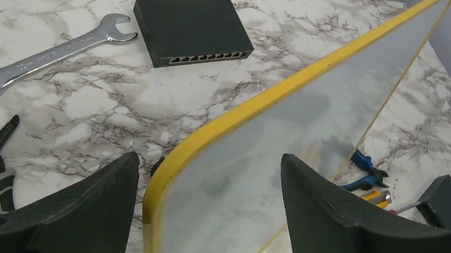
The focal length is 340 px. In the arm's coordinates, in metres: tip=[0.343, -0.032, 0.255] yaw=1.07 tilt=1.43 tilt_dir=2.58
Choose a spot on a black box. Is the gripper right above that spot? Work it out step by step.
Black box: pixel (184, 30)
Where the gripper would land: (209, 161)
Gap right in the image ≈ 0.038 m, after correcting for the viewing angle (in raw pixels, the point is left of the landing spot)
Gap up in the image ≈ 0.291 m
Image right, in the arm's axes = (cos(yaw), sin(yaw)) = (cos(1.07), sin(1.07)) = (0.480, 0.877)
Image up, in the arm's axes = (-sin(yaw), cos(yaw)) = (-0.877, 0.480)
Move = gap right × image right + gap up × image up = 0.038 × (0.480, 0.877) + 0.291 × (-0.877, 0.480) = (-0.237, 0.173) m
New position = tip + move = (0.343, -0.032) + (-0.237, 0.173) = (0.106, 0.141) m
Distance to move = √((-0.237)² + 0.173²) = 0.293 m
Lined up (within 0.02 m)? 0.293 ≥ 0.02, so no
